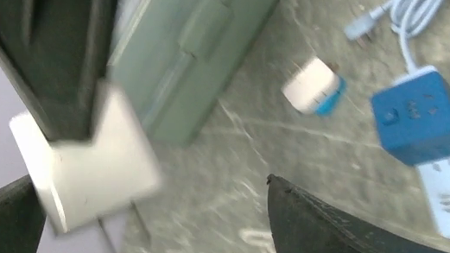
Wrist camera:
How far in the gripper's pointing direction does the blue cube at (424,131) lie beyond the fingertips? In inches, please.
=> approx. 4.8 in
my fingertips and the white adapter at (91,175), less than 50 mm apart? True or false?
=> true
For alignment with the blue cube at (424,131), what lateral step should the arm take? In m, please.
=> 0.217 m right
